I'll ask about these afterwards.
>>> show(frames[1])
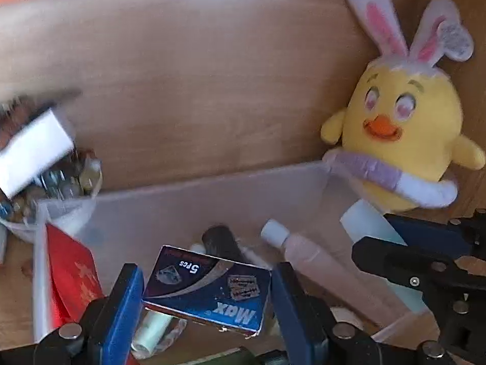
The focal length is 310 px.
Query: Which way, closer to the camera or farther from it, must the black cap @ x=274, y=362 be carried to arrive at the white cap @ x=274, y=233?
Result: farther
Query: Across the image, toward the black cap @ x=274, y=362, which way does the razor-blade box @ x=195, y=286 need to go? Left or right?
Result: right
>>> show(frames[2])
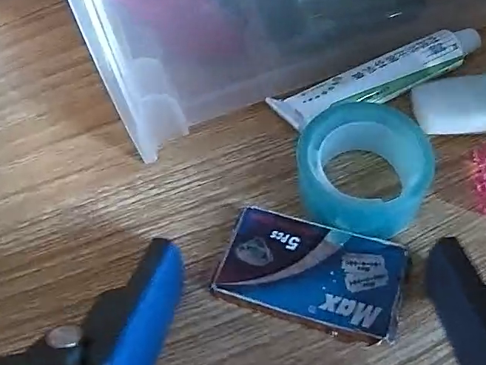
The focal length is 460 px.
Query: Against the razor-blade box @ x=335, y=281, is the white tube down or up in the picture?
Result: up
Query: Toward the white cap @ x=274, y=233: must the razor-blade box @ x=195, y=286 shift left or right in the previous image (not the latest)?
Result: right
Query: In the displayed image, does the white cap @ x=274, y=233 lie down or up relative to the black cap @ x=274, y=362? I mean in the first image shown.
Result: up
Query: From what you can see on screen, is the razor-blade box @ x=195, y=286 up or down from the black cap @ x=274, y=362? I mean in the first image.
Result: up
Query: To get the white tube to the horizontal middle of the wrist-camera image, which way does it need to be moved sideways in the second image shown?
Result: left
